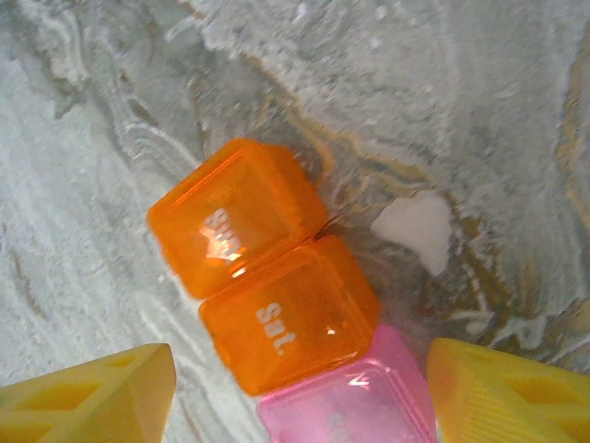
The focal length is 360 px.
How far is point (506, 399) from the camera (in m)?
0.062
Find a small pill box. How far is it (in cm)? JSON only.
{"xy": [373, 401], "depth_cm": 8.5}
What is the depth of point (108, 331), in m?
0.145
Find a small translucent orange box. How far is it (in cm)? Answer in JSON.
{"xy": [249, 205], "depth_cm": 8.5}
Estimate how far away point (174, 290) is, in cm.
12.8
